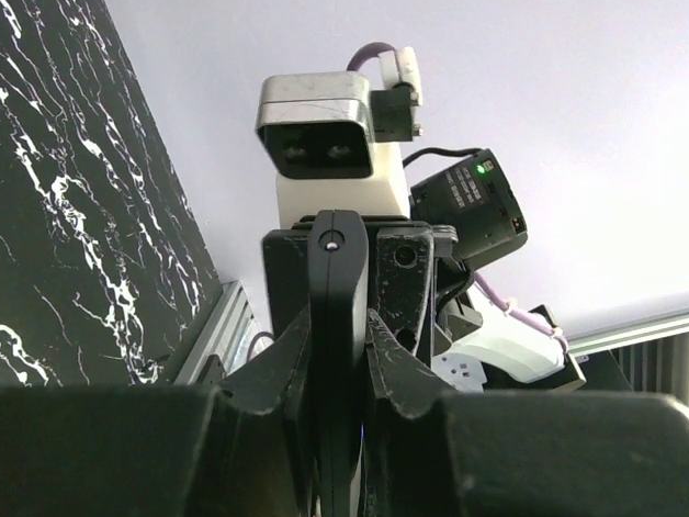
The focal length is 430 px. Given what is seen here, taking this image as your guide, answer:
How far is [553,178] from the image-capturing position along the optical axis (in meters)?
0.71

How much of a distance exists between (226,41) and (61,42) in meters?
0.24

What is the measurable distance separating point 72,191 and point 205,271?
27.0cm

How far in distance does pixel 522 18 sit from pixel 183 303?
0.62 m

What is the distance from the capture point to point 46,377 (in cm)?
30.4

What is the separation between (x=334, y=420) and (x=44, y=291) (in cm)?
31.9

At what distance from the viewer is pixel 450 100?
26.01 inches

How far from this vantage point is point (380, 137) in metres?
0.17

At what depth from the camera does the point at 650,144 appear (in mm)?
684

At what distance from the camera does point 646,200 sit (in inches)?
28.38

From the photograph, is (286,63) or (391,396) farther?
(286,63)

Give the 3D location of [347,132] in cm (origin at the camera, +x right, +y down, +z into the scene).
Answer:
(0.1, -4.7, 15.9)

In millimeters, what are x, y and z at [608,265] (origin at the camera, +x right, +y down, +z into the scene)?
(478, 12, 768)

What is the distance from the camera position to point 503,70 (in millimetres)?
644

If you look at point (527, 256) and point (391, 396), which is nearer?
point (391, 396)

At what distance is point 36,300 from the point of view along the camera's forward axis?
0.31 meters

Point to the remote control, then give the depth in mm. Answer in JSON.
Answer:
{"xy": [338, 258], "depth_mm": 90}

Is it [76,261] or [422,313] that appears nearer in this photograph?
[422,313]
